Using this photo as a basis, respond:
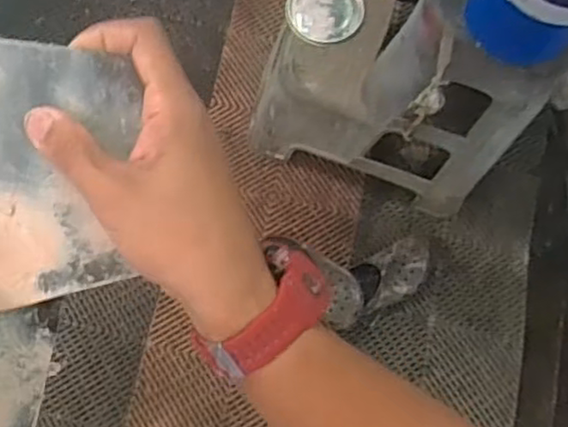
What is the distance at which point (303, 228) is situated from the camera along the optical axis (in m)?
1.573

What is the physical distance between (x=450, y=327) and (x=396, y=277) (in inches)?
6.89

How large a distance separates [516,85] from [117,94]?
893mm

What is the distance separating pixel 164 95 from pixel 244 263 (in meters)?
0.090

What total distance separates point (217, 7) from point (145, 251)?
146.9 cm

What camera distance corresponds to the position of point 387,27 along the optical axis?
1370 millimetres

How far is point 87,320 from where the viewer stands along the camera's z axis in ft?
4.725

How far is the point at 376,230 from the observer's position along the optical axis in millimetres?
1582

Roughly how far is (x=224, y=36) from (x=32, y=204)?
1.380 metres

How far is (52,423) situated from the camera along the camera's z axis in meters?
1.361

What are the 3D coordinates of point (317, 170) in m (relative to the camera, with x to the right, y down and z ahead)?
(0.072, -0.100, 1.601)

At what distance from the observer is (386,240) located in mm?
1573

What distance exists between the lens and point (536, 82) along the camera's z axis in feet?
3.569

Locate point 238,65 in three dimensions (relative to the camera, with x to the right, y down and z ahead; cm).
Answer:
(-11.7, -36.0, 163.1)

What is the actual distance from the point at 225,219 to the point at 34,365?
0.506 ft

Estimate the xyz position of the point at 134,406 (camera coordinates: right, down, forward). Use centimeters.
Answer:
(-32.8, 42.2, 141.1)

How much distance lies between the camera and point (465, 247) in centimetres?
157.6

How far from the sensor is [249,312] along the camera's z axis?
1.053ft
